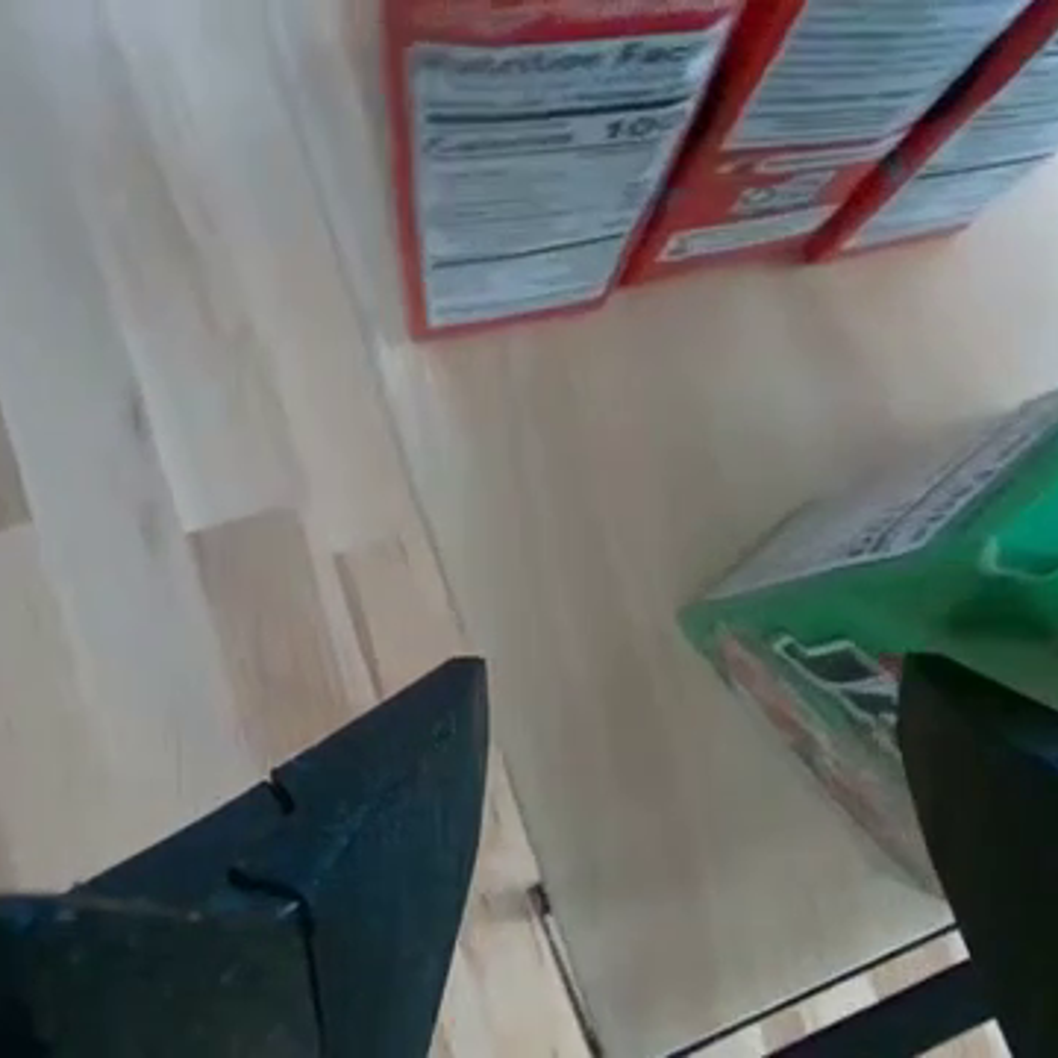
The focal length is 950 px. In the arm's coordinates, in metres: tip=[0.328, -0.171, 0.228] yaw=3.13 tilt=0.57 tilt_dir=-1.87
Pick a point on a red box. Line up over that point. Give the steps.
Red box: at (548, 89)
Spot straight below the gripper: (588, 698)
Offset right in the picture ≈ -0.020 m
Offset up in the picture ≈ 0.070 m
Picture right, in the arm's axes = (cos(yaw), sin(yaw)) = (cos(3.13), sin(3.13)) = (-1.000, 0.012)
Picture up, in the arm's axes = (-sin(yaw), cos(yaw)) = (-0.012, -1.000)
Move = offset right · picture right + offset up · picture up = -0.020 · (-1.000, 0.012) + 0.070 · (-0.012, -1.000) = (0.019, -0.070) m
Goal = tip + move = (0.328, -0.171) + (0.019, -0.070) = (0.347, -0.241) m
Distance to move = √(0.019² + (-0.070)²) = 0.073 m
Lined up to begin with (within 0.02 m)? 0.073 ≥ 0.02, so no
